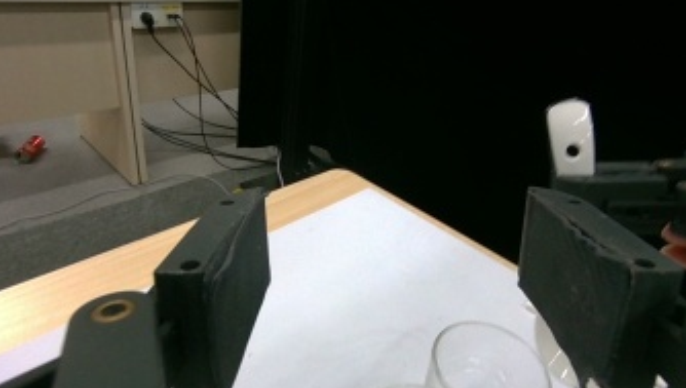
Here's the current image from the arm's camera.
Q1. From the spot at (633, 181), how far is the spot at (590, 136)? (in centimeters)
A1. 2.4 centimeters

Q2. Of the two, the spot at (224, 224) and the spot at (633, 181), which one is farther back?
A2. The spot at (633, 181)

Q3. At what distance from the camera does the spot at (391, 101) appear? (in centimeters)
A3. 138.2 centimeters

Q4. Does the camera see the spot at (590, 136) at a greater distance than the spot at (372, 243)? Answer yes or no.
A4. No

